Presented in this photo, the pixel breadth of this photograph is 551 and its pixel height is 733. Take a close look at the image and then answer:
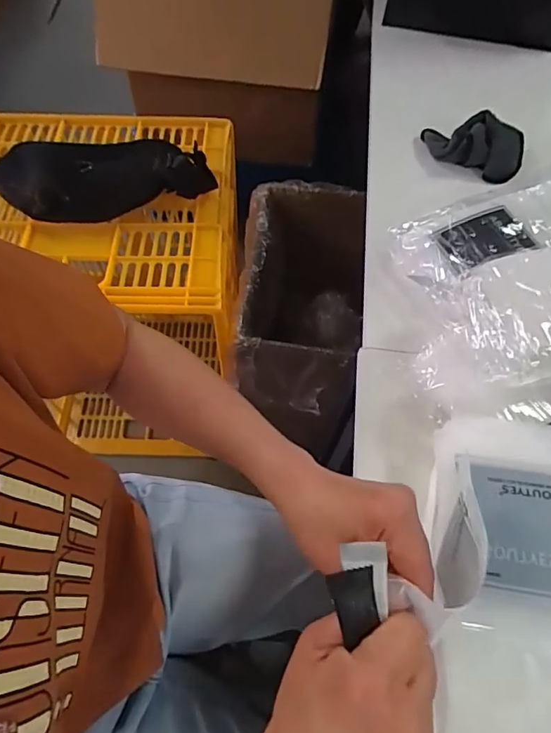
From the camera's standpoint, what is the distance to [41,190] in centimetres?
70.1

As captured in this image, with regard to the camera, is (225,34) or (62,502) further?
(225,34)

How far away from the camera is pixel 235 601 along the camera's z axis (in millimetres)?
533

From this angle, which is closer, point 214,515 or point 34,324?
point 34,324

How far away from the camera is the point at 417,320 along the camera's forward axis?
52.7 cm

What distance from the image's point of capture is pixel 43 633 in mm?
301

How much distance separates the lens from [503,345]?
41.6cm

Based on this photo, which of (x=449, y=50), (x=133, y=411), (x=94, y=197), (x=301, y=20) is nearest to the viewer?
(x=133, y=411)

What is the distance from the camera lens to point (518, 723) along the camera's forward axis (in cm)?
33.6

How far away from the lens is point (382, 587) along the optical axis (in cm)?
25.9

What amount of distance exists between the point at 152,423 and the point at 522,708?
337 millimetres

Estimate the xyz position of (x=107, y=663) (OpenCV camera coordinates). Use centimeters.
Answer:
(-14.3, 25.3, 40.5)

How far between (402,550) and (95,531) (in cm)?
24.3

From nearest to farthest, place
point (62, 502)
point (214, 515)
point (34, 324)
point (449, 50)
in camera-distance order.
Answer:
point (34, 324)
point (62, 502)
point (214, 515)
point (449, 50)

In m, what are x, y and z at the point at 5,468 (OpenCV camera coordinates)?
(-0.153, 0.058, 0.267)

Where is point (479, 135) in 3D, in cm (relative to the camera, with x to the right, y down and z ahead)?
(26.8, -30.4, 64.1)

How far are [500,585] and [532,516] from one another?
6.2cm

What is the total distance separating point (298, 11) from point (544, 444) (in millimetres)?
1021

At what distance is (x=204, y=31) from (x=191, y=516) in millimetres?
1121

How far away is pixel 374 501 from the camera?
0.29 m

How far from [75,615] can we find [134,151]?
23.13 inches

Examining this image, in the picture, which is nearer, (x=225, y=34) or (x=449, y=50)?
(x=449, y=50)

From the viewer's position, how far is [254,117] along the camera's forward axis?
1532 millimetres
